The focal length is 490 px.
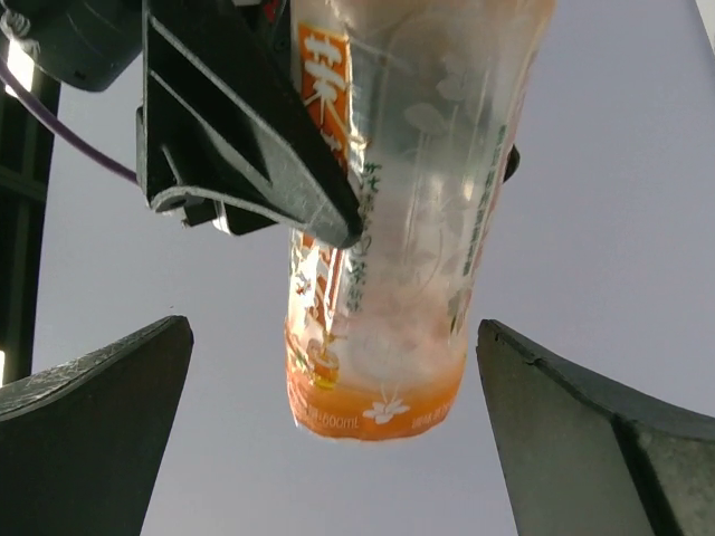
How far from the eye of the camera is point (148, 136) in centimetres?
16.3

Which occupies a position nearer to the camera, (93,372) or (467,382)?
(93,372)

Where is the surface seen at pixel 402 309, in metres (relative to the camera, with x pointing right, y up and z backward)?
(0.013, -0.012, -0.137)

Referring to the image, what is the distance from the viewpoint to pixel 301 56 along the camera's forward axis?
0.401 ft

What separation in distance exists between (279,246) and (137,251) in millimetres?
271

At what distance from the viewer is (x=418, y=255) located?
0.129 metres

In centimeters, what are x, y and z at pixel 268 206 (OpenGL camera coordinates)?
(-2.6, 1.8, -14.4)

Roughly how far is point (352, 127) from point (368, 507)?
2.229 feet

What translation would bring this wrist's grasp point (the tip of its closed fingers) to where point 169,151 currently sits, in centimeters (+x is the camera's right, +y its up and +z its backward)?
(-5.9, 6.0, -2.2)

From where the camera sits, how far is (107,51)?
0.713ft

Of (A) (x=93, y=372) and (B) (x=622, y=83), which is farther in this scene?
(B) (x=622, y=83)

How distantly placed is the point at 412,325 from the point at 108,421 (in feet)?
0.265

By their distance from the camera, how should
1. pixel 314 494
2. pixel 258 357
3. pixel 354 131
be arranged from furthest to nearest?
1. pixel 258 357
2. pixel 314 494
3. pixel 354 131

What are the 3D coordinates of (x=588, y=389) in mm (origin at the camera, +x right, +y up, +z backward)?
(44, -23, -92)

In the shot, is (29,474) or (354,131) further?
(354,131)

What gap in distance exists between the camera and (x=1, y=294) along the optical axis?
1.930 meters

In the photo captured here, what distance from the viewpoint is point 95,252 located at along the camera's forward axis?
86.9cm

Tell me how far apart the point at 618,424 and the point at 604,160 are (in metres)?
0.759

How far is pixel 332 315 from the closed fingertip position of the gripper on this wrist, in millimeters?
10

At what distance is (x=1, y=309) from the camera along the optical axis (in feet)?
6.280

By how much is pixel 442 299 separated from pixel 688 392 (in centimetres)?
66.6

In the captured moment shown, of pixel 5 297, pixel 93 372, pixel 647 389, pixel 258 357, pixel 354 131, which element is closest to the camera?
pixel 93 372

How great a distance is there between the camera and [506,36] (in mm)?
108

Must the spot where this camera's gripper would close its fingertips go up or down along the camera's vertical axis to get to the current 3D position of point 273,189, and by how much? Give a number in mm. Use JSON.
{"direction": "up", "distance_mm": 42}

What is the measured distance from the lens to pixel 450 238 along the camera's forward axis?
129 mm

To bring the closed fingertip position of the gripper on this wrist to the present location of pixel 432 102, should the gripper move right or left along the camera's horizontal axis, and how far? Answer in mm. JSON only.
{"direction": "right", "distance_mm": 25}

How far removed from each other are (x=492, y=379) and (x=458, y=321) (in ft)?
0.064
